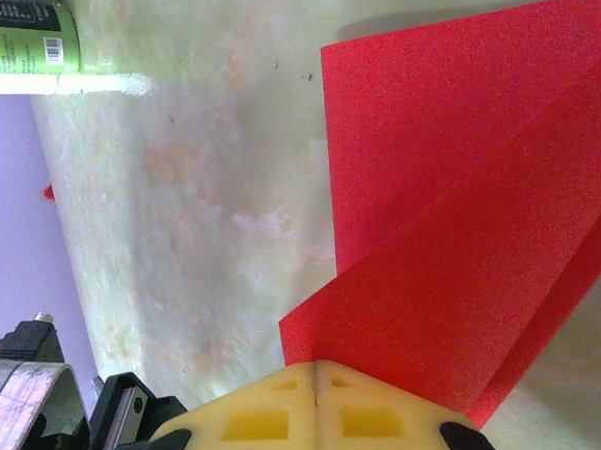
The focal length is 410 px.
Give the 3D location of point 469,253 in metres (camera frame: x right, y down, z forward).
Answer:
(0.029, 0.005, 0.069)

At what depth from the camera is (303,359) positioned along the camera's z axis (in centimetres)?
9.1

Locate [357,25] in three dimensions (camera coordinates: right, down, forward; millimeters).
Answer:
(14, -50, 100)

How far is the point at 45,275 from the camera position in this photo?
63.6 cm

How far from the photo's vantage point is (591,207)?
0.063 metres

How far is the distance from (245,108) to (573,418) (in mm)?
130

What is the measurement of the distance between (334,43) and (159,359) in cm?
28.9

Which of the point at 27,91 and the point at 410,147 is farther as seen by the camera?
the point at 27,91

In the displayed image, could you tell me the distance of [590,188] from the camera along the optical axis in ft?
0.202

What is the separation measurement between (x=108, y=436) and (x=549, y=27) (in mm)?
178

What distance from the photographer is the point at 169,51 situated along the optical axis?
18.7cm

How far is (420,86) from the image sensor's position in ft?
0.280

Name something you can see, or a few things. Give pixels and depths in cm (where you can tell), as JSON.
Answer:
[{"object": "layered paper", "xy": [470, 180]}, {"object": "bottle", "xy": [19, 35], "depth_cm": 28.3}]

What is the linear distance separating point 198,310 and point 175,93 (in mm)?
116

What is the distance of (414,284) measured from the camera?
7.3 cm

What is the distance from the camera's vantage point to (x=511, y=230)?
0.219ft

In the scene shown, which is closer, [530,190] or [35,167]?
[530,190]

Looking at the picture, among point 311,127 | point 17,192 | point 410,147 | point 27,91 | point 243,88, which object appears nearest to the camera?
point 410,147
